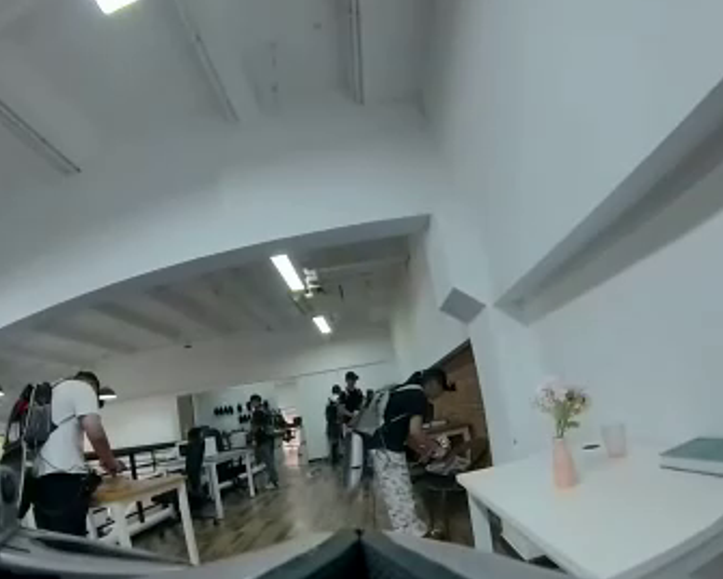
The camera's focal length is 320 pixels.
Input: Determine the distance from the vase at (x=564, y=463) to point (x=493, y=184).
(a) 2 ft (b) 4 ft
Output: (b) 4 ft
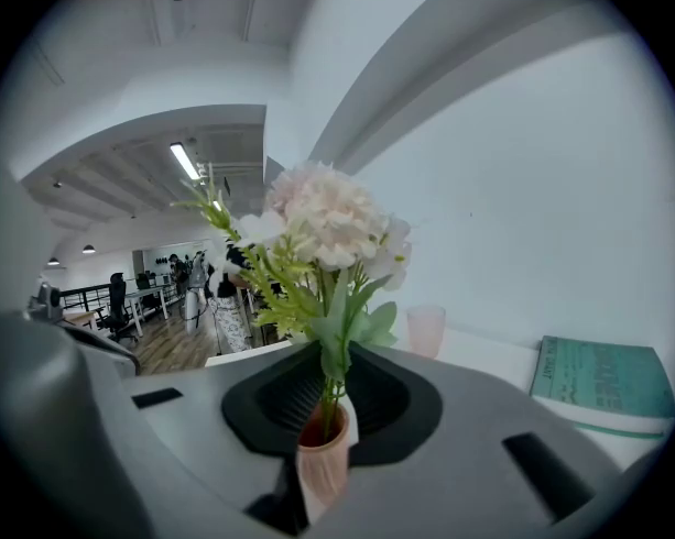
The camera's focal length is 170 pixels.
Input: Determine the distance from point (x=424, y=275) to point (x=477, y=186). A rough figure will do.
Output: 1 ft
